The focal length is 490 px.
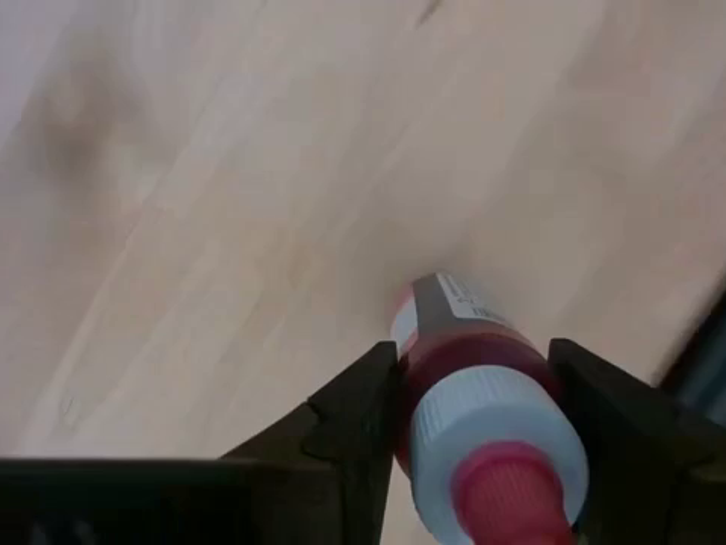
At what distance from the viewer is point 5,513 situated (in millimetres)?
37

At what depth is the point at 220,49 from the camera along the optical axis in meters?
0.161

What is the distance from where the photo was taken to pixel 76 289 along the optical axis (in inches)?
6.84

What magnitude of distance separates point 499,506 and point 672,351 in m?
0.152

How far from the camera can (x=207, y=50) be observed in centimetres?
16.1

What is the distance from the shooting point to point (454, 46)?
159 mm

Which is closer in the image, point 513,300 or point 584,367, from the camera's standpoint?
point 584,367

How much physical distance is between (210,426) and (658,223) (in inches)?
7.00

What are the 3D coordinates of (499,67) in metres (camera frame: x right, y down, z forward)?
(0.046, -0.068, 0.160)

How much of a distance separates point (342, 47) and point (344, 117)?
0.022m

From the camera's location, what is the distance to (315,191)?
167 millimetres

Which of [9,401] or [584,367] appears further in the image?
[9,401]

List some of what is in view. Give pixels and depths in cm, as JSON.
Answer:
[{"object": "red food coloring bottle", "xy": [477, 395], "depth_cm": 7.3}]

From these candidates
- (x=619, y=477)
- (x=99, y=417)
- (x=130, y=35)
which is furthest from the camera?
(x=99, y=417)

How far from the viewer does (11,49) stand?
0.162m

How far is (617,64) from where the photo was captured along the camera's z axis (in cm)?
15.9

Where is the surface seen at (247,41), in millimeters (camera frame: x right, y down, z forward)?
(-36, -73, 160)

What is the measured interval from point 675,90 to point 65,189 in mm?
208
